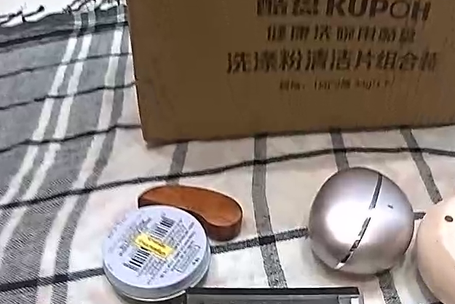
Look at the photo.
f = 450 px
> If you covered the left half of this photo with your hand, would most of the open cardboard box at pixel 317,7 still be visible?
yes
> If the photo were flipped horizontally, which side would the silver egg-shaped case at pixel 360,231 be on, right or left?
left
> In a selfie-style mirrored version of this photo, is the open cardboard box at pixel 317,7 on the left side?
yes
